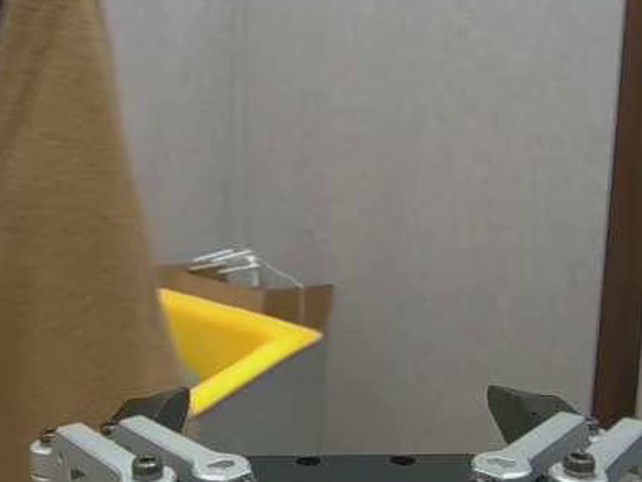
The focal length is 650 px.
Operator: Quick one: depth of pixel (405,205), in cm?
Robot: 121.4 centimetres
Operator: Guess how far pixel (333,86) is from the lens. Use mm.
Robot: 1222 millimetres
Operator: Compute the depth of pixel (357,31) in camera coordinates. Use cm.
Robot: 123.4 centimetres
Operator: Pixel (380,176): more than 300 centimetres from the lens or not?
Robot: no
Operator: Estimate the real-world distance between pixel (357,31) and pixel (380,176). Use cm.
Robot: 27.8 centimetres
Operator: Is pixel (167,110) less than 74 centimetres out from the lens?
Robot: no
